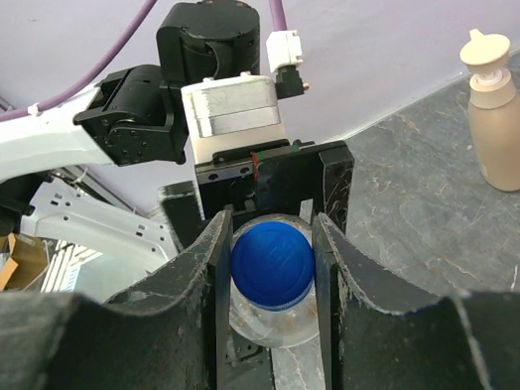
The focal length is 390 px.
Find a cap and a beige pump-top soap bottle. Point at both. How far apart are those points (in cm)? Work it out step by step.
Cap: pixel (273, 265), depth: about 13.4 cm
Beige pump-top soap bottle: pixel (497, 118), depth: about 43.7 cm
Gap in the image plane: about 26.7 cm
Depth gap = 43.7 - 13.4 = 30.3 cm
Distance = sqrt(gap in the image plane^2 + depth gap^2) = sqrt(26.7^2 + 30.3^2) = 40.4 cm
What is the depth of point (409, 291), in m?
0.076
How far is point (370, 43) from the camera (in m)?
0.696
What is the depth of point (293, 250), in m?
0.135
